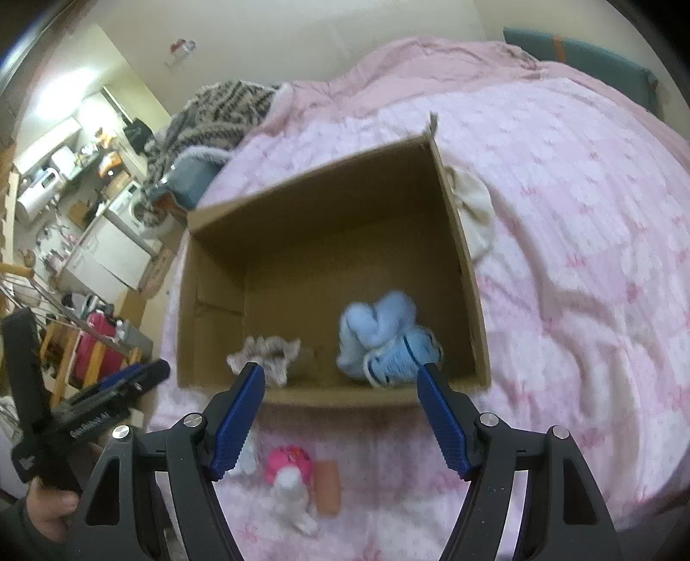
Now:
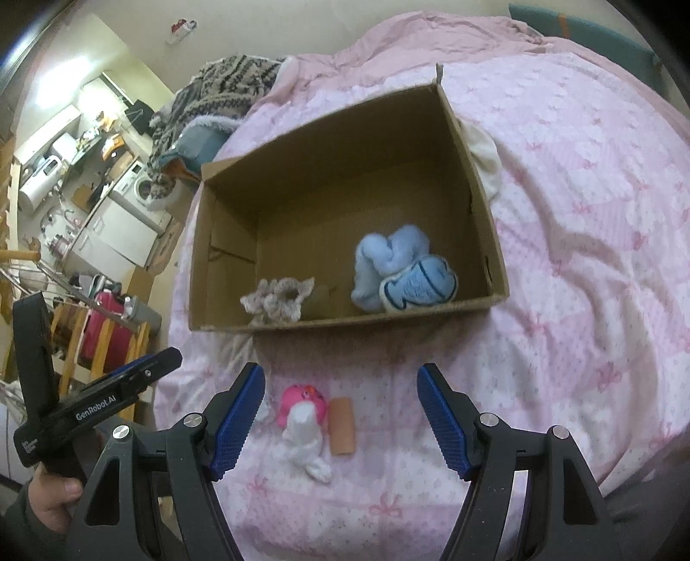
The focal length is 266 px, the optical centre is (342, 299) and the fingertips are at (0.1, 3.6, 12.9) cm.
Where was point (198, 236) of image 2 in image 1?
[185, 289]
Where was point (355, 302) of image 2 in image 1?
[341, 369]
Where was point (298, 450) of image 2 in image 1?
[285, 506]
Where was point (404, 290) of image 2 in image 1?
[388, 368]
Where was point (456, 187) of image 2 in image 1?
[446, 250]
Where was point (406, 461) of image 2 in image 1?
[387, 520]
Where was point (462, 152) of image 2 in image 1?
[451, 216]
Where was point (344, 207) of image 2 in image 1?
[332, 264]
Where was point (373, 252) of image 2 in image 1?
[357, 324]
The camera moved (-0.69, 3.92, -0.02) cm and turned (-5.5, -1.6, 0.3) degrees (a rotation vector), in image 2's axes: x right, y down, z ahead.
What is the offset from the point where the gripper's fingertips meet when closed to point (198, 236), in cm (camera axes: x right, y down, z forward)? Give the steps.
Match in image 1: (185, 289)
Lens distortion: too large to triangulate
Depth ≈ 26.5 cm
Right of the camera ≈ -16.5 cm
Down from the camera ≈ -7.2 cm
From the fingertips = (right, down, depth) - fingertips = (-16.5, -7.2, 26.5) - (0.1, 3.6, 12.9) = (-16.6, -10.8, 13.6) cm
Would the fingertips close on that exact spot? no
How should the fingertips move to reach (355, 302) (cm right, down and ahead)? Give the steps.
Match in image 1: (341, 369)
Lens distortion: small
Without the rotation = (341, 369) rotated by (5.5, 1.6, -0.3) degrees = (349, 342)
Parallax in y = 342 - 302 = 40 px
Pixels from centre = 342 - 299 = 43 px
Depth = (focal length × move down - pixels from centre × move ahead) / parallax = (266 × 3.92 - 43 × (-0.02)) / 40 = (1042.72 - (-0.86)) / 40 = 1043.58 / 40 = 26.1 cm
Right of the camera = (x - centre x) × depth / focal length = (355 - 342) × 26.1 / 266 = 1.3 cm
Down from the camera = (y - centre y) × depth / focal length = (302 - 299) × 26.1 / 266 = 0.3 cm
From the fingertips = (right, down, depth) - fingertips = (1.3, 0.3, 26.1) - (0.1, 3.6, 12.9) = (1.2, -3.3, 13.2) cm
Would the fingertips close on that exact spot? no
